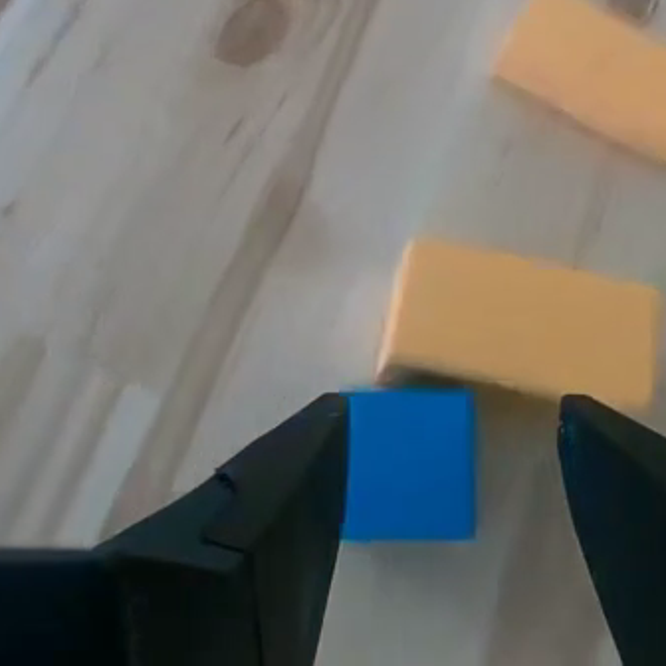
<question>Suppose the image were accidentally flipped top-to-bottom. On which side of centre would the orange rectangular block at x=522, y=324 then be, left or right?</question>
<answer>Right</answer>
<question>If the goal is to get the orange rectangular block at x=522, y=324 nearer the photo's vertical midline, should I tap its left or right side?</question>
<answer>Right</answer>
